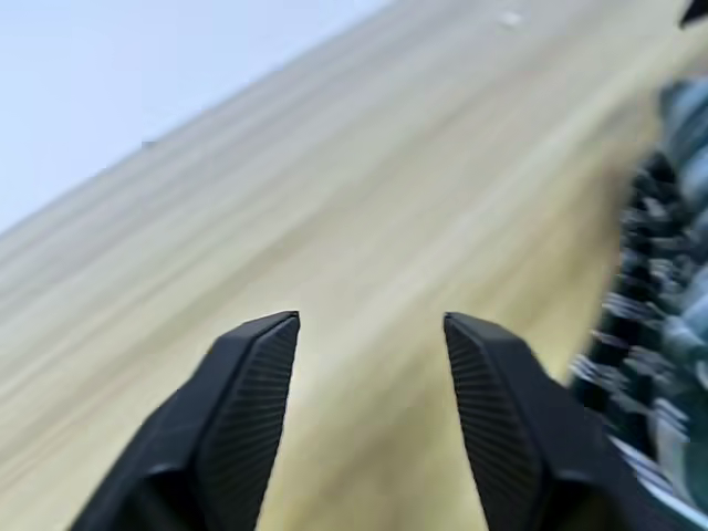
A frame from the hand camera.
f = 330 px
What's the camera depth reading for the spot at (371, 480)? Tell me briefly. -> 15.5 centimetres from the camera.
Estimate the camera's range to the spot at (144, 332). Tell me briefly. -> I'd estimate 27.7 centimetres.
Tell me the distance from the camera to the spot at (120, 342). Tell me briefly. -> About 27.8 centimetres from the camera.
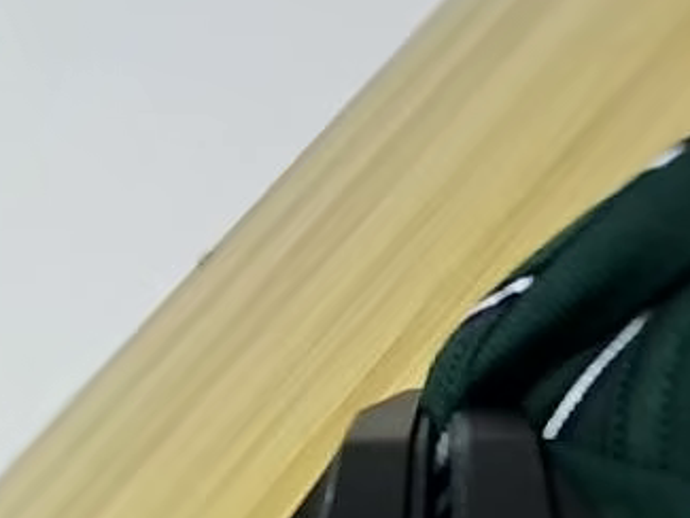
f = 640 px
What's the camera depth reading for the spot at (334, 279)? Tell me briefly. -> 51.1 centimetres from the camera.
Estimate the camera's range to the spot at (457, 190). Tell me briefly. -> I'd estimate 47.3 centimetres.
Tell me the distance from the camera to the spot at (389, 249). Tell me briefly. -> About 48.3 centimetres from the camera.
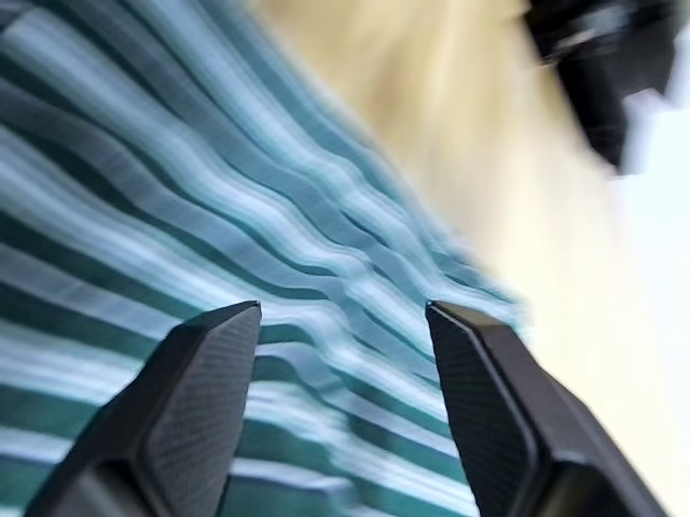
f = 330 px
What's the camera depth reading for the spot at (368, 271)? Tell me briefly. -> 17.0 centimetres from the camera.
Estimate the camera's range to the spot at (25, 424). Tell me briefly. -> I'd estimate 8.4 centimetres.
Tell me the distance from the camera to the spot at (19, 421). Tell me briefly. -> About 8.3 centimetres from the camera.
